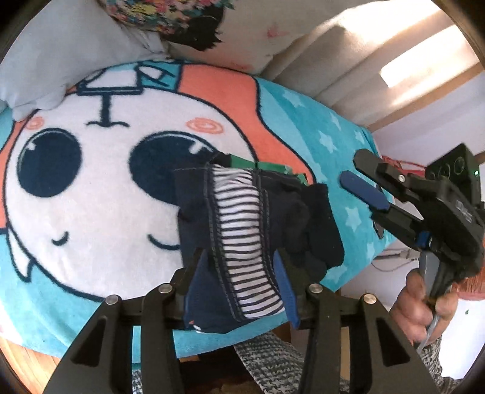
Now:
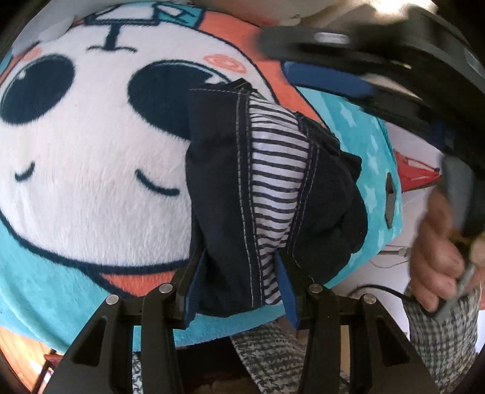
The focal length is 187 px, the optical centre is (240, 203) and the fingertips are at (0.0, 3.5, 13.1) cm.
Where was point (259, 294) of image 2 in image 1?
[240, 313]
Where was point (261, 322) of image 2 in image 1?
[256, 334]
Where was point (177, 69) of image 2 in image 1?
[165, 140]
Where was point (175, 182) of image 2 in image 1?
[176, 240]
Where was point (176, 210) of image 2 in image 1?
[179, 260]
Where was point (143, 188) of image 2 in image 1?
[155, 247]
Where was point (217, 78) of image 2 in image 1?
[199, 143]
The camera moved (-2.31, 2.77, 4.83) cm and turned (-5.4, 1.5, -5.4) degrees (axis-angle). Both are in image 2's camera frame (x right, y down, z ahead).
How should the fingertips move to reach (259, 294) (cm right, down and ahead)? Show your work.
In image 1: (240, 313)
Lens distortion: too large to triangulate
Estimated depth ≈ 11.1 cm
Right of the camera ≈ 1.2 cm
Down from the camera ≈ 5.8 cm
From the fingertips = (right, down, depth) − fingertips = (1.2, 5.8, 11.1) − (0.0, 3.5, 13.1) = (1.2, 2.3, -2.0) cm
Would the fingertips close on that exact spot? maybe
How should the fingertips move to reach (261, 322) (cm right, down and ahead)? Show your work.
In image 1: (256, 334)
Lens distortion: too large to triangulate
Estimated depth ≈ 15.2 cm
Right of the camera ≈ 2.0 cm
Down from the camera ≈ 11.3 cm
From the fingertips = (right, down, depth) − fingertips = (2.0, 11.3, 15.2) − (0.0, 3.5, 13.1) = (2.0, 7.8, 2.1) cm
Would the fingertips close on that exact spot? no
